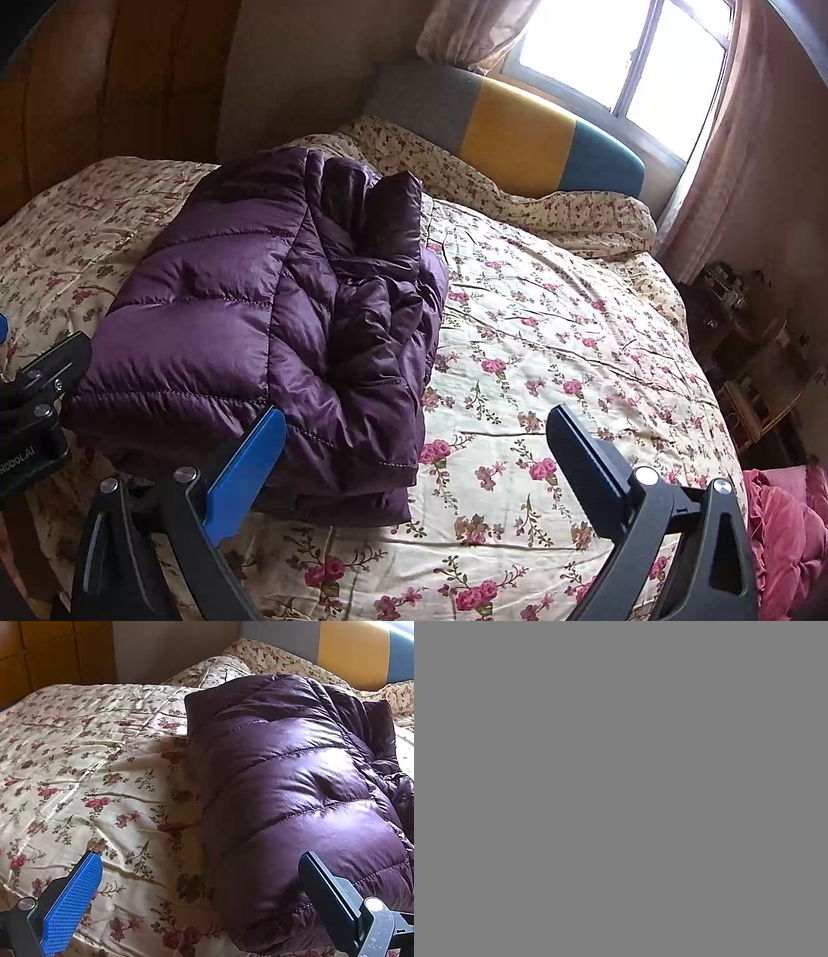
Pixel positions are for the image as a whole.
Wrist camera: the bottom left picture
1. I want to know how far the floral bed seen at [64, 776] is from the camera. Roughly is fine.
approx. 31 cm
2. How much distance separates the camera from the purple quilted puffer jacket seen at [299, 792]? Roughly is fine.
approx. 15 cm
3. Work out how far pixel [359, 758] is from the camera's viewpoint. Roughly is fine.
approx. 20 cm
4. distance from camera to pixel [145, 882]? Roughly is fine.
approx. 20 cm
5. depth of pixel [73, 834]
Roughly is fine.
approx. 23 cm
